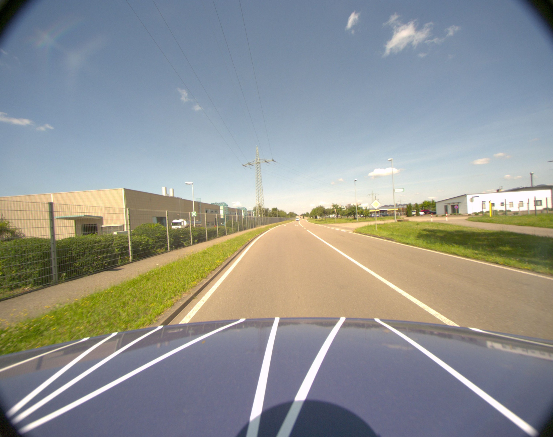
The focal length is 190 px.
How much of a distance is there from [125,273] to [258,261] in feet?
14.7

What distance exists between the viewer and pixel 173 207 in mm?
55401

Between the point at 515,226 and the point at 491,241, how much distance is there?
30.1ft

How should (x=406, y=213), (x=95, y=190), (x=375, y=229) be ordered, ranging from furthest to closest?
(x=406, y=213), (x=95, y=190), (x=375, y=229)

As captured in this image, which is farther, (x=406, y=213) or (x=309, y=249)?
(x=406, y=213)

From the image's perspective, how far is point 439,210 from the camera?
5416cm

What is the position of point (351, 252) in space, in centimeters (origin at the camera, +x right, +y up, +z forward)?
(338, -147, 884)

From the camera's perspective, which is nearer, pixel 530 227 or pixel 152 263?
pixel 152 263

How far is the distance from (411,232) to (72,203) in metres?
58.1

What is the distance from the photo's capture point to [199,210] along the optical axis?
7141 cm

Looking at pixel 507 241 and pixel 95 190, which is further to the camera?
pixel 95 190

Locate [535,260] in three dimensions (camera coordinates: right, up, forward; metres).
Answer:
(9.24, -1.40, 6.95)

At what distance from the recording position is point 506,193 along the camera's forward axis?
4500 cm

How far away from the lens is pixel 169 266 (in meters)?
6.75

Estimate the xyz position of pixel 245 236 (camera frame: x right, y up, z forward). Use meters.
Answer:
(-2.85, -1.38, 17.19)

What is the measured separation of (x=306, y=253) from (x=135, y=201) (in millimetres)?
46107

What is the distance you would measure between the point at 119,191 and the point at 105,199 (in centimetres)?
343

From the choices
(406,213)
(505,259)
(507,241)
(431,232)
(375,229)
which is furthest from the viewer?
(406,213)

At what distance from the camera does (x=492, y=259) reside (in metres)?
6.33

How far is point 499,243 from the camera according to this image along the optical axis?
910 centimetres

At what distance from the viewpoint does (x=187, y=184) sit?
2544 centimetres

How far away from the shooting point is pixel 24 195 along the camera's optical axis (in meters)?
40.3

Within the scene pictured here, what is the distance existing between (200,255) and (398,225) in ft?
61.5
